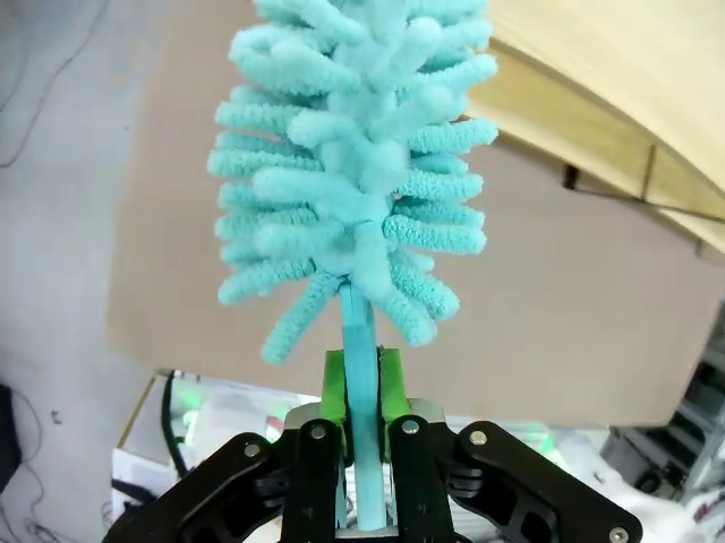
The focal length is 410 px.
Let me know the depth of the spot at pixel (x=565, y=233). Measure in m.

0.585 m.

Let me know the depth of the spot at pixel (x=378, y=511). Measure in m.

0.124 m.

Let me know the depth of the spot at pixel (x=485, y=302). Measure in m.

0.591 m.

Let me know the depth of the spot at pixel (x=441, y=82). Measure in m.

0.095 m.

